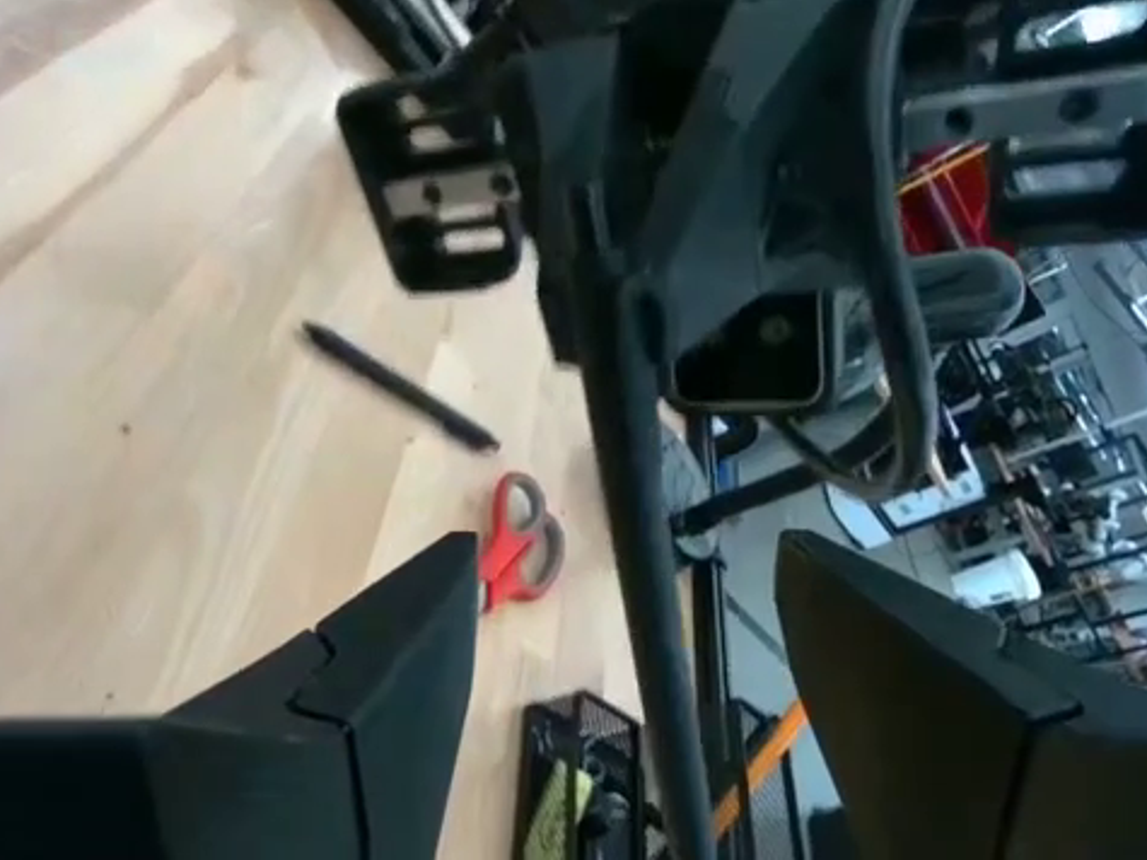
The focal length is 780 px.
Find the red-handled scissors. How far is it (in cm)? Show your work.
Position in the image: (522, 556)
Edge pixels: (522, 474), (522, 600)
Apparent size = 600 - 474 = 126 px
Actual size ≈ 7.8 cm
Distance from the camera = focal length * actual size / apparent size = 780 * 7.8 / 126 = 48.3 cm
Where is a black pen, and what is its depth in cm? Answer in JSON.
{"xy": [334, 344], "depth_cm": 40.6}
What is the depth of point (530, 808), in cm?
37.6
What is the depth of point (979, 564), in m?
4.898
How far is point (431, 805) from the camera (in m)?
0.082
